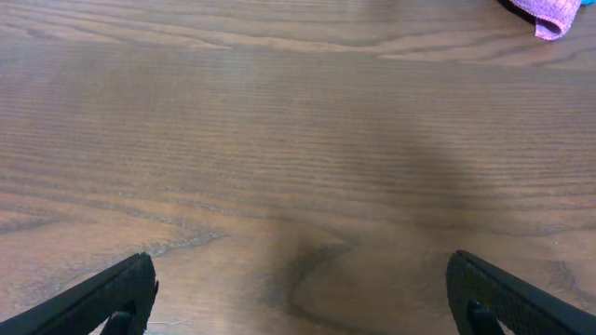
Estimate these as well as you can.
Measured at the fingertips, my distance to the cloth at (560, 15) is 36.0 centimeters.
